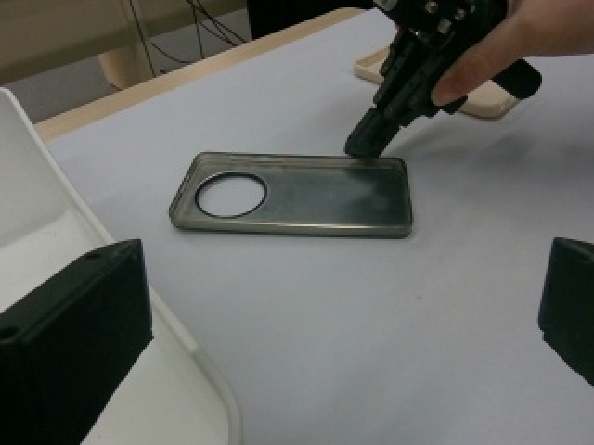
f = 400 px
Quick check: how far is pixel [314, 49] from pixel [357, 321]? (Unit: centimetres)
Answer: roughly 40.3 cm
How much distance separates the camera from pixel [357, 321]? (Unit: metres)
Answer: roughly 0.217 m
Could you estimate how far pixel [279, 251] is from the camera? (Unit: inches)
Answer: roughly 10.2 in
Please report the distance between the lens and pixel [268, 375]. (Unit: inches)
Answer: roughly 7.8 in
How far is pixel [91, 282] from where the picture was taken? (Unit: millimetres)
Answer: roughly 71 mm
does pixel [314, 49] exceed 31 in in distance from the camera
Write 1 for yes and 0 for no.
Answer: 0
